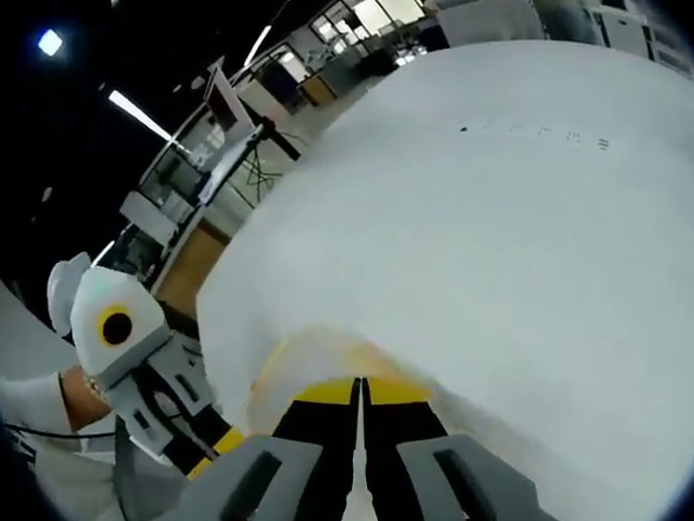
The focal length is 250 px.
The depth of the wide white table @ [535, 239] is 176 mm.
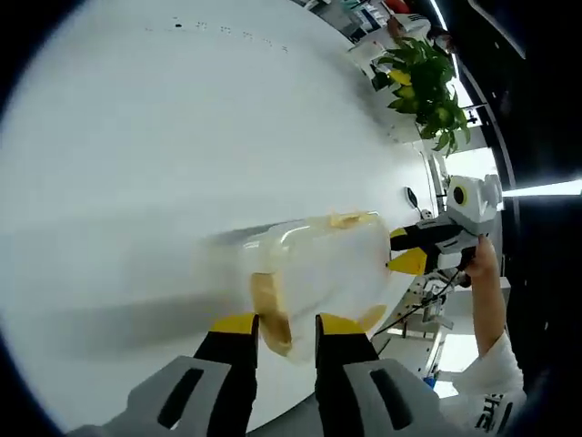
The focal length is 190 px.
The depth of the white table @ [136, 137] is 117 mm.
